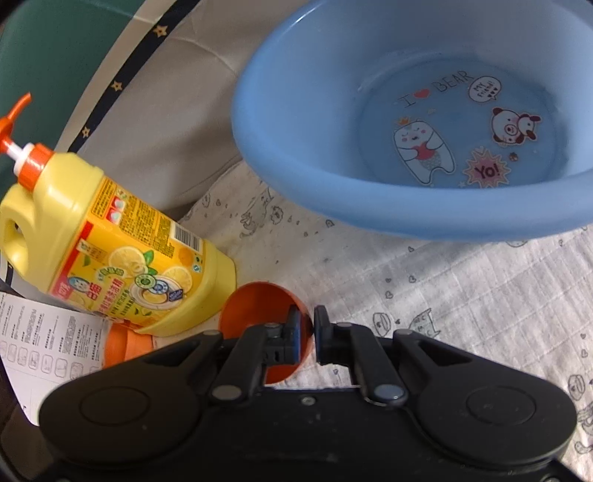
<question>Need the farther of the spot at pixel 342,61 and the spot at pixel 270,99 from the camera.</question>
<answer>the spot at pixel 342,61</answer>
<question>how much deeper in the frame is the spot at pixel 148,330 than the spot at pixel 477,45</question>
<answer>7cm</answer>
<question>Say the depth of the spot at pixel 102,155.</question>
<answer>28cm</answer>
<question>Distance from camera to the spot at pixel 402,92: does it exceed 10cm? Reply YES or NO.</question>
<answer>YES</answer>
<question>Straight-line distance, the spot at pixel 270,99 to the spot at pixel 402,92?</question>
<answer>13cm</answer>
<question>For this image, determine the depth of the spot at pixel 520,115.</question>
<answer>15cm</answer>
